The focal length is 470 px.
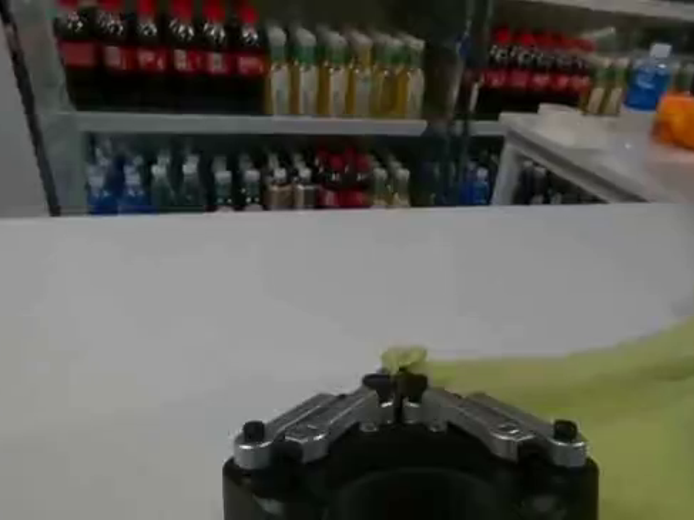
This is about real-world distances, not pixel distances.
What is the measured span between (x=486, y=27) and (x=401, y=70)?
23.5 cm

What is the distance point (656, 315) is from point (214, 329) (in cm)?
39.0

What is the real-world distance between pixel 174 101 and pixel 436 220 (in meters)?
0.84

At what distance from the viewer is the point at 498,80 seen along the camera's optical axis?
1326 millimetres

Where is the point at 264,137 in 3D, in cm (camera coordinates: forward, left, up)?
(142.7, 24.7, 36.8)

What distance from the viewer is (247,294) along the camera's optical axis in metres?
0.40

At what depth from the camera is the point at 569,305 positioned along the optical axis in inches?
16.69

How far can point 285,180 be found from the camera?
1274mm

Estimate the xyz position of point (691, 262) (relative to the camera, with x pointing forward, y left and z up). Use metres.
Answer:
(0.523, -0.398, -0.003)

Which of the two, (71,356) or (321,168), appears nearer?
(71,356)

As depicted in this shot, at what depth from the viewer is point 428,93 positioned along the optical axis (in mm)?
1286

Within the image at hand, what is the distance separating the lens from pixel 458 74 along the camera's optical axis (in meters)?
1.17

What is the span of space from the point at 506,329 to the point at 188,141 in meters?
1.20

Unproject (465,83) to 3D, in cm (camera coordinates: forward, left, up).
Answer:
(118.1, -30.0, 44.7)

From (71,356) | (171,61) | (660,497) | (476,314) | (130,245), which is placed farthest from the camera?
(171,61)

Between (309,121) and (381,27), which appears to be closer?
(309,121)

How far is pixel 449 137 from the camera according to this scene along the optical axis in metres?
1.25

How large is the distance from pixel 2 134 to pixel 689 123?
61.57 inches

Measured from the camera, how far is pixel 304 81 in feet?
3.88

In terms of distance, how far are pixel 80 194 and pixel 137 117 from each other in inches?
10.15

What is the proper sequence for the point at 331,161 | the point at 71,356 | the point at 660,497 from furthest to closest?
1. the point at 331,161
2. the point at 71,356
3. the point at 660,497

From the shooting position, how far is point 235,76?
1145mm
